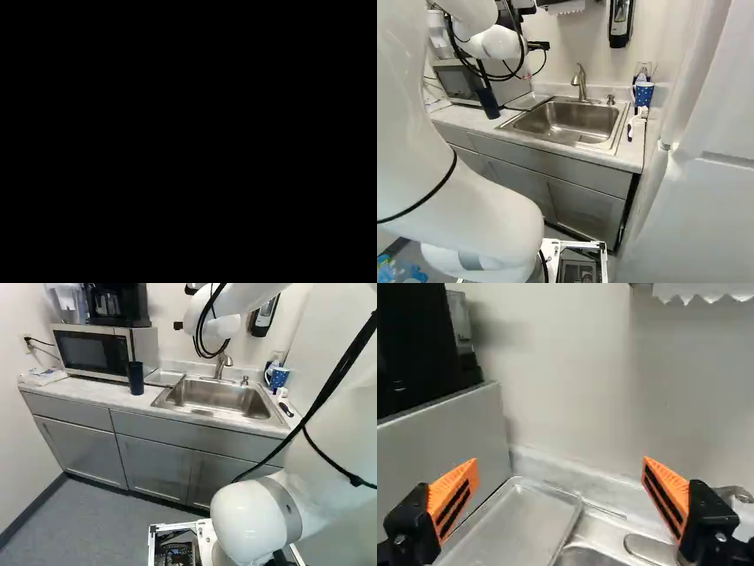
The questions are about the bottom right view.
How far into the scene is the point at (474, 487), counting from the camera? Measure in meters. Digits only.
0.178

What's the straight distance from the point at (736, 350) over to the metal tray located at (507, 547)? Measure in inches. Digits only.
23.1

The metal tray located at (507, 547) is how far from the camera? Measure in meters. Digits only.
0.468

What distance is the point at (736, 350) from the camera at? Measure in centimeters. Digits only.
35.2

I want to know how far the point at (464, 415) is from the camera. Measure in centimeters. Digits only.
42.5

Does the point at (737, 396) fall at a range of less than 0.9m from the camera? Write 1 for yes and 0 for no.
1

